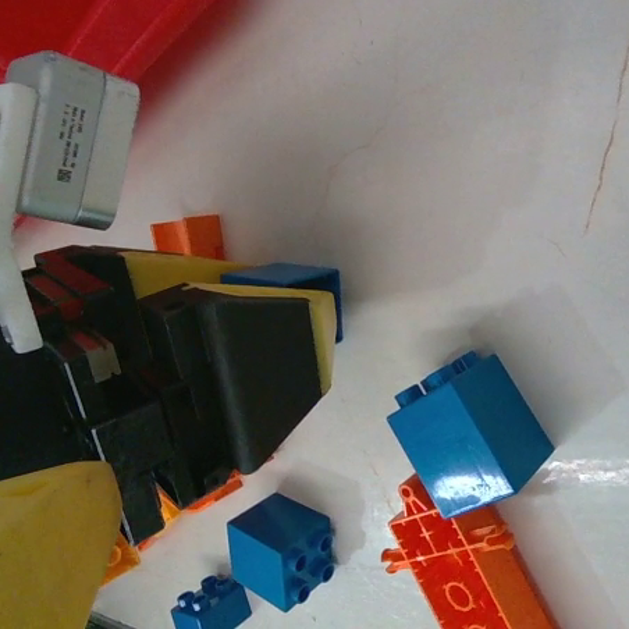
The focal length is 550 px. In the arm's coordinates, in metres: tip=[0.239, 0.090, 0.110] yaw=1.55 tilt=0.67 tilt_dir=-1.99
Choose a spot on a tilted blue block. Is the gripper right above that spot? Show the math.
Tilted blue block: pixel (471, 432)
Spot straight below the gripper: (576, 346)
Offset right in the picture ≈ -0.021 m
Offset up in the picture ≈ -0.022 m
Picture right, in the arm's axes = (cos(yaw), sin(yaw)) = (cos(1.55), sin(1.55)) = (0.021, 1.000)
Picture up, in the arm's axes = (-sin(yaw), cos(yaw)) = (-1.000, 0.021)
Move = offset right * picture right + offset up * picture up = -0.021 * (0.021, 1.000) + (-0.022) * (-1.000, 0.021) = (0.022, -0.021) m
Goal = tip + move = (0.239, 0.090) + (0.022, -0.021) = (0.261, 0.069) m
Distance to move = sqrt(0.022^2 + (-0.021)^2) = 0.030 m
Lined up (within 0.02 m)? 0.030 >= 0.02, so no
